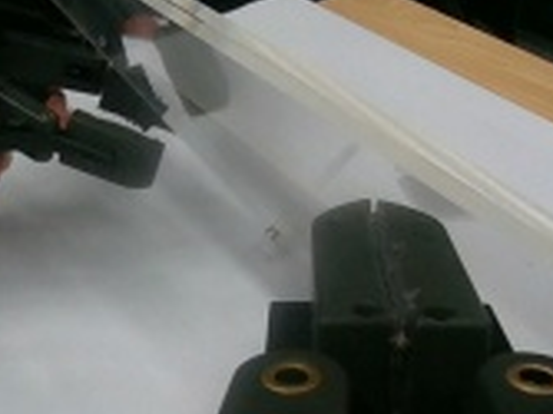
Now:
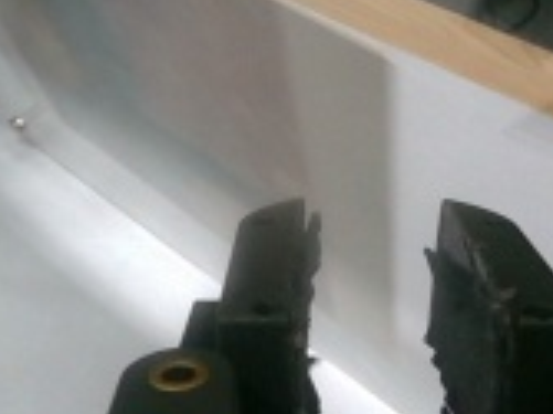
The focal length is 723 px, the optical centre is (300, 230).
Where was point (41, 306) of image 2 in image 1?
hidden
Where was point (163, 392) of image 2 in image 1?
on the gripper
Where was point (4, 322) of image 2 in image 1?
out of view
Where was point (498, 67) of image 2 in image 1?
out of view
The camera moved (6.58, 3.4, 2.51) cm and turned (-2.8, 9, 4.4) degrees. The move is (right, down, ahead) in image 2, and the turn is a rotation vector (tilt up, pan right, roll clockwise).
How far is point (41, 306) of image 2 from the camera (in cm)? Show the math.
Match in image 1: hidden, so can't triangulate
Depth ≈ 29.3 cm
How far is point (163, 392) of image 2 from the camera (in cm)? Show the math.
Match in image 1: it moves with the camera, so can't triangulate
Depth ≈ 6.8 cm
